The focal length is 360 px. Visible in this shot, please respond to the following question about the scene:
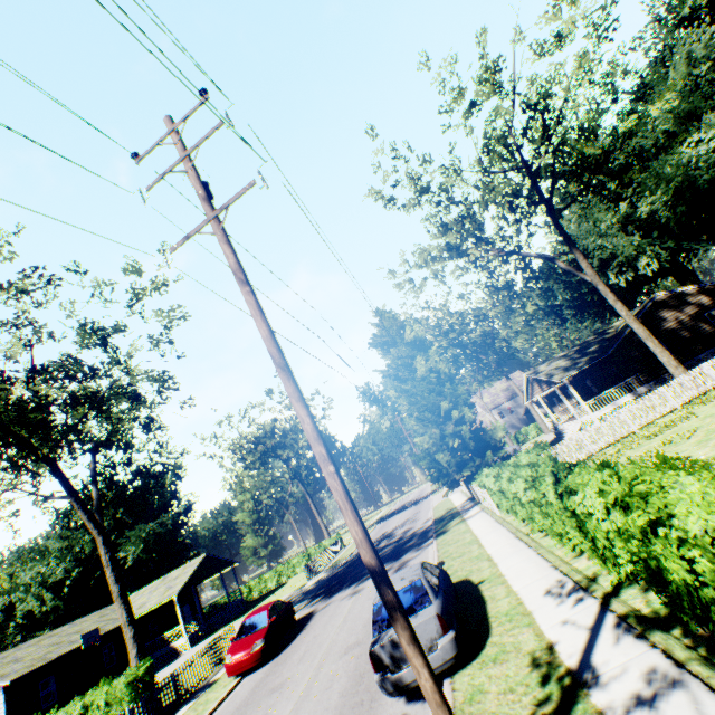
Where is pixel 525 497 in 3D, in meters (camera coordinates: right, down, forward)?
(4.84, 4.04, 10.29)

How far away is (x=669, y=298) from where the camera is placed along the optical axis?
96.5 ft

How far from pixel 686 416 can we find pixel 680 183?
25917 millimetres

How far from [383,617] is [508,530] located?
8.26 m

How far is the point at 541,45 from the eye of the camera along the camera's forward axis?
19188mm

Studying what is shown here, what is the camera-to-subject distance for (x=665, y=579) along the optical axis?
520 centimetres

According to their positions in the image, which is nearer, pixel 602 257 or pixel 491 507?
pixel 491 507

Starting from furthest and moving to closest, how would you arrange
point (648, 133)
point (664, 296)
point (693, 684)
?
point (648, 133) → point (664, 296) → point (693, 684)

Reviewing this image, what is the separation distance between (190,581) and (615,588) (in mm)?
38571

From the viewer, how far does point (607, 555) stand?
6.91 meters

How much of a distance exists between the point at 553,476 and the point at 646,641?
3296 millimetres

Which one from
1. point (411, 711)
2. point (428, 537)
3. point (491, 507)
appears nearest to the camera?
point (411, 711)

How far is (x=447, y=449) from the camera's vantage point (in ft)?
83.2

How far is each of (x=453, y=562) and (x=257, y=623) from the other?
9.28 metres

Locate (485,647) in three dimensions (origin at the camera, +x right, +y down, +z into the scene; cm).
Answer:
(253, 572, 706)

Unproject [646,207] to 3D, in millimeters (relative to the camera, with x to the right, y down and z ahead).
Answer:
(26506, -13792, 32812)

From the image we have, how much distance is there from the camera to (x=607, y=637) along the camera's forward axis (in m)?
5.57

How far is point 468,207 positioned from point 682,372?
1559 centimetres

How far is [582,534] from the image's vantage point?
24.9 feet

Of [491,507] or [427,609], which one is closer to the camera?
[427,609]

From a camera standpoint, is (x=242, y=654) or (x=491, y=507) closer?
(x=242, y=654)

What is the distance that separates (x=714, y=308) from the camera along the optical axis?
2855cm

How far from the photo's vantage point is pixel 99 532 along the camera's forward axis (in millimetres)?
18219
